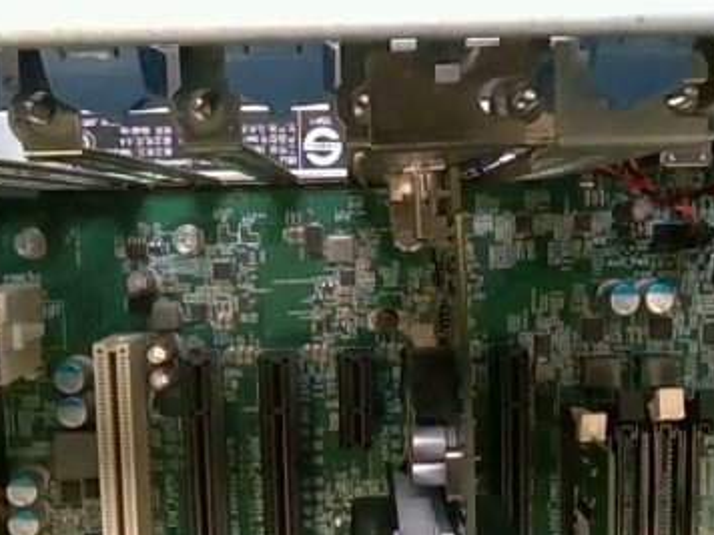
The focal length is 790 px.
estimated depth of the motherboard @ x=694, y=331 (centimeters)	21.2
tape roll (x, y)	Not in the image.
